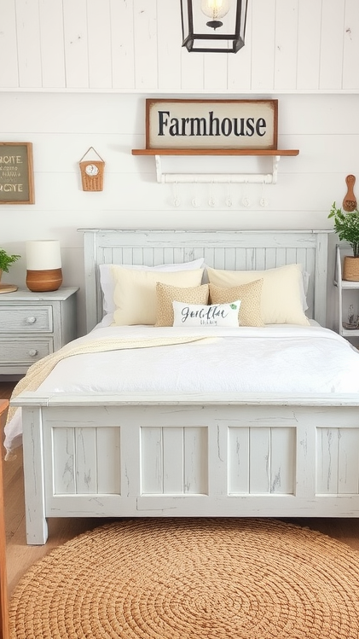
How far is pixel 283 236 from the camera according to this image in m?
4.29

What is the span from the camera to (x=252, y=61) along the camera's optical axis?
162 inches

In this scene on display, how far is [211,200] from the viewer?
4.41m

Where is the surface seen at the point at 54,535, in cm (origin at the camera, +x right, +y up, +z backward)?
(-50, -86, -274)

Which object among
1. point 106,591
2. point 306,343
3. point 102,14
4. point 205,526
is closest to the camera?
point 106,591

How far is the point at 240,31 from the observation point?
1.98m

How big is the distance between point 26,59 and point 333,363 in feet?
9.04

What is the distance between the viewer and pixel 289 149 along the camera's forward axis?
4314 mm

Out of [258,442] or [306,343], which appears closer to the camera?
[258,442]

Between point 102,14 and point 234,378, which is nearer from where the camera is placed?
point 234,378

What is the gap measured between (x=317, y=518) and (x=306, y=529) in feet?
0.50

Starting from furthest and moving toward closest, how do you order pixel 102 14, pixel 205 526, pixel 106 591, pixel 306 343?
1. pixel 102 14
2. pixel 306 343
3. pixel 205 526
4. pixel 106 591

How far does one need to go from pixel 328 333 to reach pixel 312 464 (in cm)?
119

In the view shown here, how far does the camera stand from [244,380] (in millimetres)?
2681

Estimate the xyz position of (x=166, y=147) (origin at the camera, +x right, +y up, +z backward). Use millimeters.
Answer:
(-84, 1126, -4332)

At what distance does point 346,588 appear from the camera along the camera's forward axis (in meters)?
2.30

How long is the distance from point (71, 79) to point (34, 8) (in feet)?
1.57

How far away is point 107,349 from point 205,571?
3.72 feet

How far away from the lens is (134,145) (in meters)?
4.39

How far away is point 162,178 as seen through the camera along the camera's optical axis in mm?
4357

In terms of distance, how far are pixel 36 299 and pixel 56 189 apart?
807 mm

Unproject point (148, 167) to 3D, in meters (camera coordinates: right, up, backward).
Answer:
(-0.20, 1.01, -4.41)

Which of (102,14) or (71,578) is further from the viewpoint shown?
(102,14)
